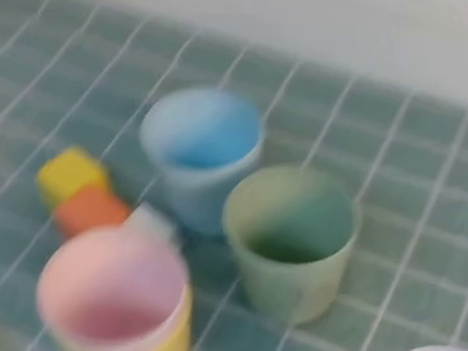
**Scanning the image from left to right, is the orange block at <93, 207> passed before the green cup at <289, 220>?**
Yes.

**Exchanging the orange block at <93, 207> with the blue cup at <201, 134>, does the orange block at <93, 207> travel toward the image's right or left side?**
Right.

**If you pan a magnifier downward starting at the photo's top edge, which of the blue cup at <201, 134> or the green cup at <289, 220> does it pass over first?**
The blue cup.

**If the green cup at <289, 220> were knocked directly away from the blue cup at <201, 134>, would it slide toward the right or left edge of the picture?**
Right.

